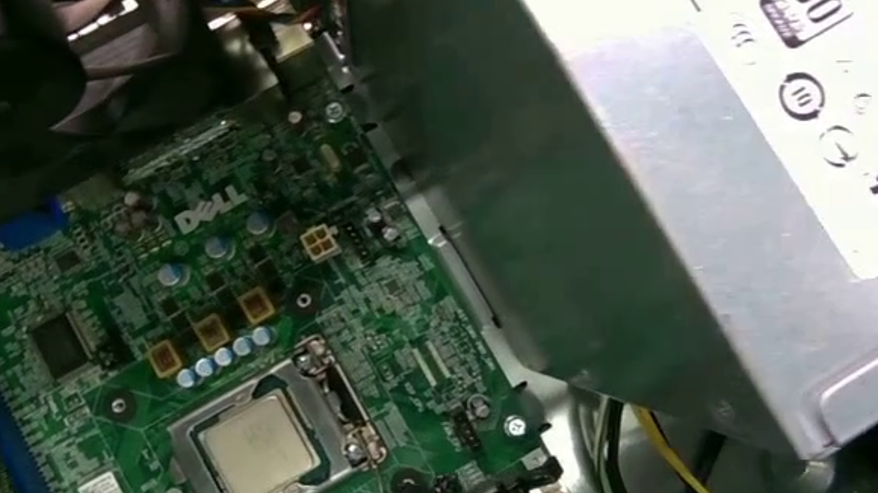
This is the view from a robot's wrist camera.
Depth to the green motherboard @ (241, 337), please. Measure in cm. about 21.3 cm
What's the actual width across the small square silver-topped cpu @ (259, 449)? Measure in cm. about 3.3 cm
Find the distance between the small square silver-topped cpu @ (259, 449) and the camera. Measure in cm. about 20.5 cm
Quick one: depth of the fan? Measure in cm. about 12.8 cm
